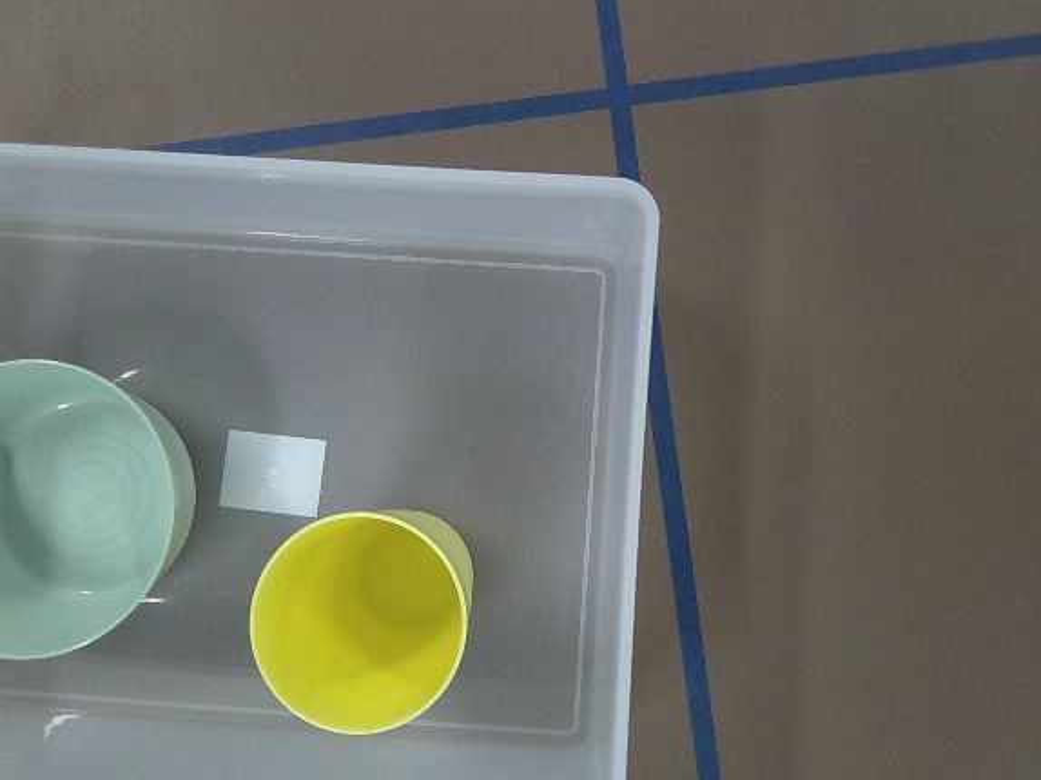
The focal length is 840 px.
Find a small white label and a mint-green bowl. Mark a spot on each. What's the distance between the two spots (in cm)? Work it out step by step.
Small white label: pixel (274, 468), depth ≈ 38.7 cm
Mint-green bowl: pixel (82, 508), depth ≈ 38.4 cm
Offset across the image ≈ 8.9 cm
Depth offset = 38.7 - 38.4 = 0.3 cm
Straight-line distance = √(offset across the image² + depth offset²) = √(8.9² + 0.3²) = 8.9 cm
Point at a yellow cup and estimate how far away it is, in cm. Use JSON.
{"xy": [359, 619], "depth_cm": 36.5}
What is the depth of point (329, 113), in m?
0.398
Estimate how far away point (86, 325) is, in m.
0.393
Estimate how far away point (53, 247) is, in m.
0.395
